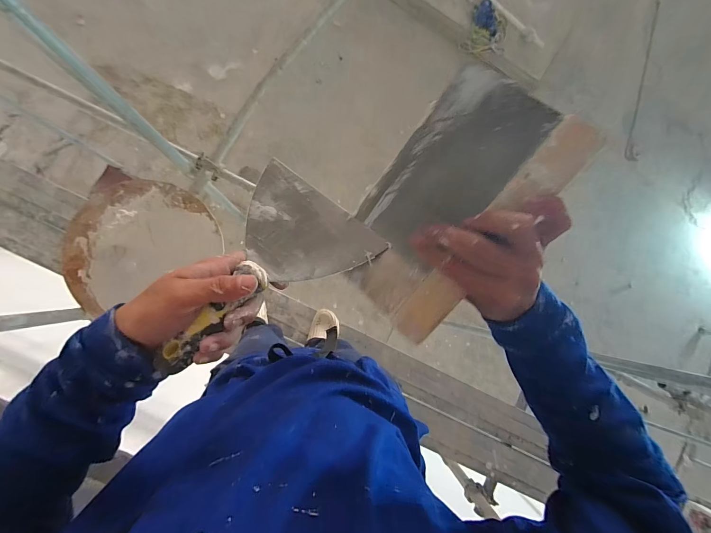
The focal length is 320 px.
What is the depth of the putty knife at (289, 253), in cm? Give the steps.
Edge pixels: (306, 181), (162, 377)
Real size across the line of sight ≈ 21.4 cm
Apparent size = sqrt((306 - 162)^2 + (377 - 181)^2) = 243 px
Distance = focal length * real size / apparent size = 320 * 21.4 / 243 = 28.2 cm
